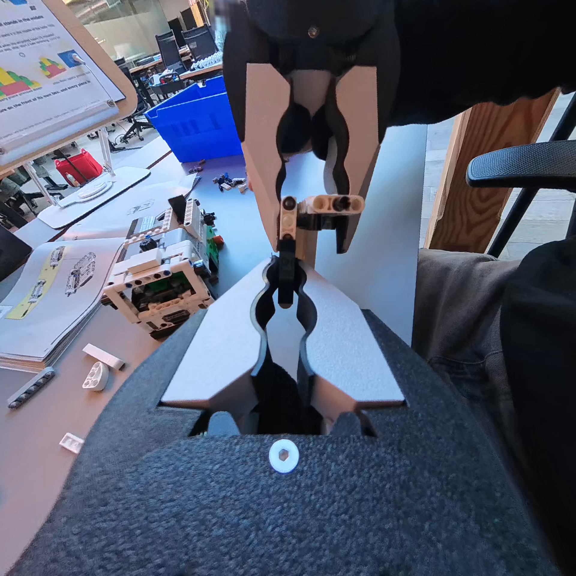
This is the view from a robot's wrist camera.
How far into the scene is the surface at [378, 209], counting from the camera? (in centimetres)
27.8 centimetres or so.
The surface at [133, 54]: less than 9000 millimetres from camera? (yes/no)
yes
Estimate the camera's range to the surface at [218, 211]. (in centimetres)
About 36.4 centimetres.
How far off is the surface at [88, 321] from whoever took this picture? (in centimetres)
26.9 centimetres or so.
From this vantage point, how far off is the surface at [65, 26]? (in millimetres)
About 424 millimetres from the camera.
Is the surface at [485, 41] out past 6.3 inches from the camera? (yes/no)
yes
